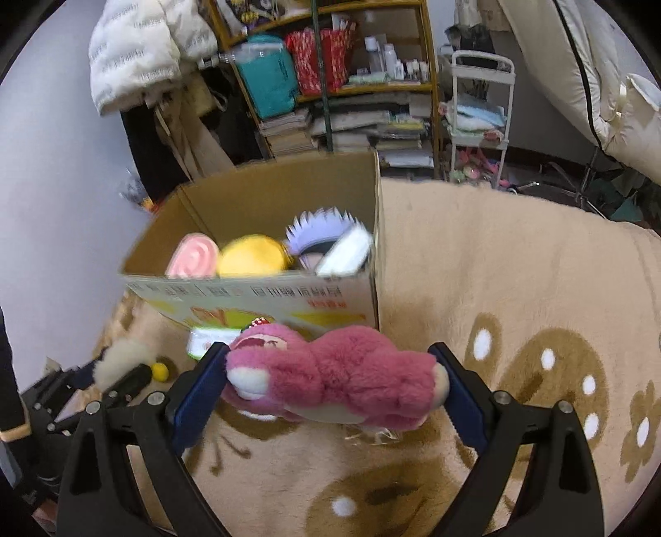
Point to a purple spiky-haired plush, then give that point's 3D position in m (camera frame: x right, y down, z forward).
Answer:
[322, 236], at (-0.006, -0.035, 0.232)

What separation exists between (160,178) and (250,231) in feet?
2.686

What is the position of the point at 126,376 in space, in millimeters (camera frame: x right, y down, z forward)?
(-151, 76, 133)

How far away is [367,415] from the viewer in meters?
0.091

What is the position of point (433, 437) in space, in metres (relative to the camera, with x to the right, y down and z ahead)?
(0.085, 0.133, 0.165)

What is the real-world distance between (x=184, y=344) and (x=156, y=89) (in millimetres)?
847

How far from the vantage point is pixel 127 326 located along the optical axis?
1.051 ft

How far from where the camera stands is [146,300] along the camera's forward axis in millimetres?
219

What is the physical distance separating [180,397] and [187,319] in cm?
19.1

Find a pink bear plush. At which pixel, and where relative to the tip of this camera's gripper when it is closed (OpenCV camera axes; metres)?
[335,380], offset (0.001, 0.005, -0.036)

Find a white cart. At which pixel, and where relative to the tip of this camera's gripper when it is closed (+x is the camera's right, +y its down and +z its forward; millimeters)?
(479, 120), offset (458, -506, 443)

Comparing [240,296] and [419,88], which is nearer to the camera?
[240,296]

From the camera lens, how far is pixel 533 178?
83.0cm

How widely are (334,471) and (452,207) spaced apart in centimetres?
32.9

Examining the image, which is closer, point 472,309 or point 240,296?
point 240,296

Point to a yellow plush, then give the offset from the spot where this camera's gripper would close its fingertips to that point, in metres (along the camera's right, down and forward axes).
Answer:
[252, 256], offset (-0.080, -0.055, 0.127)

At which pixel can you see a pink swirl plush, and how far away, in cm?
(194, 256), 25.1 cm

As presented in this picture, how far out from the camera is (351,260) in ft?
0.513

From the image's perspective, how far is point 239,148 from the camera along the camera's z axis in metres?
1.007

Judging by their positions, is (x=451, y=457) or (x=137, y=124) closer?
(x=451, y=457)

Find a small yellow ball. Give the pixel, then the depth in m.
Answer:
(159, 371), 0.162 m

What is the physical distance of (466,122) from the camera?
58.7cm

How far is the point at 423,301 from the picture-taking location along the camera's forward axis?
0.236 metres
